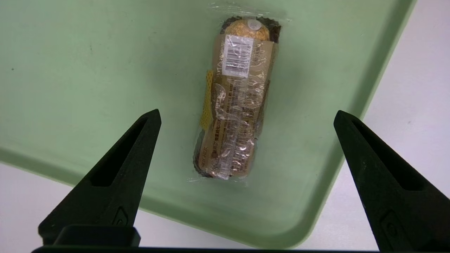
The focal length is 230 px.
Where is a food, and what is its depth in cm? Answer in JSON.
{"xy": [233, 105], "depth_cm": 15.4}
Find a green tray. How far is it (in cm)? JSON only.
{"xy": [70, 70], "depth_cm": 19.6}
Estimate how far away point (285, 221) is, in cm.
20.5
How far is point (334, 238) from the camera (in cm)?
20.3
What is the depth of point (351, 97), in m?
0.175
